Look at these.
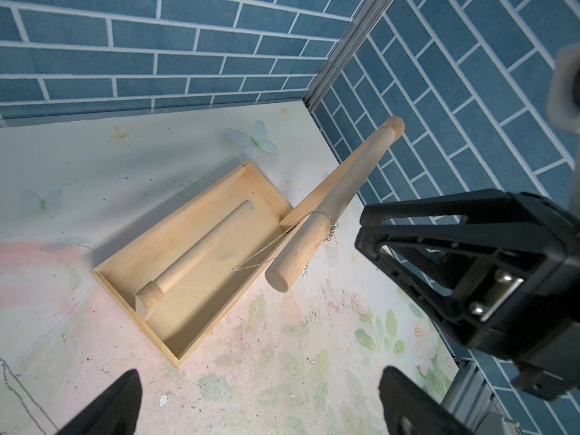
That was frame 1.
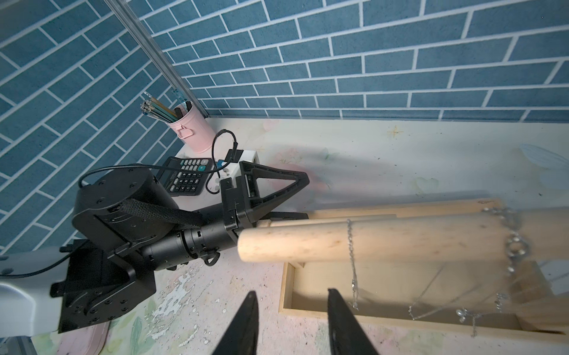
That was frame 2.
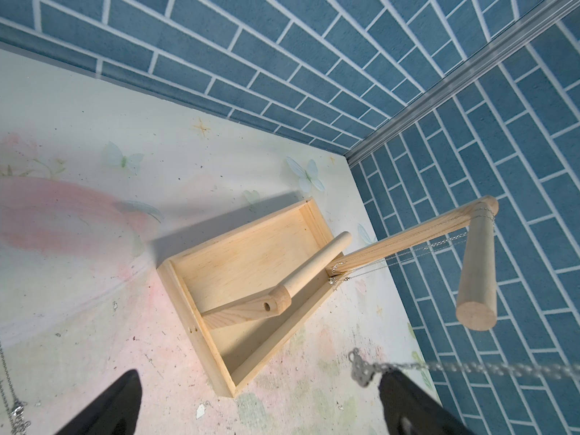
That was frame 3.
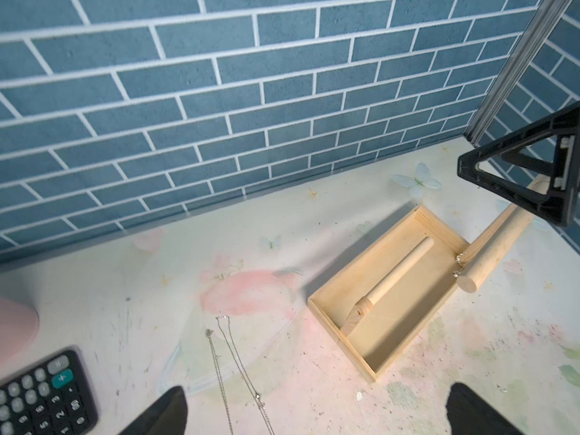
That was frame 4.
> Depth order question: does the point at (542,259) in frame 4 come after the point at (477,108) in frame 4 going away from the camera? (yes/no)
no
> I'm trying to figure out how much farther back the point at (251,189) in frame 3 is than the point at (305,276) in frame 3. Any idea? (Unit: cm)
about 21.4 cm
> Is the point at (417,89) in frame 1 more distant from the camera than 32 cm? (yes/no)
yes
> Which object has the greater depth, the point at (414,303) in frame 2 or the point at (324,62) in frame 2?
the point at (324,62) in frame 2
